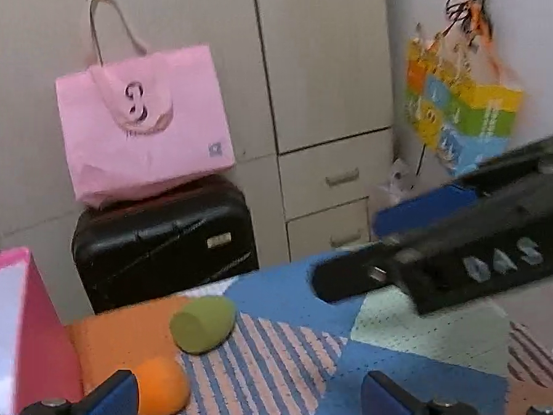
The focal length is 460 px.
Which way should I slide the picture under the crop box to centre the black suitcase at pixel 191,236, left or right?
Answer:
right
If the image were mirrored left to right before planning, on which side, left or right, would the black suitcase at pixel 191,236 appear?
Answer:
right
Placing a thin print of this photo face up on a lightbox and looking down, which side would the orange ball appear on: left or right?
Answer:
left
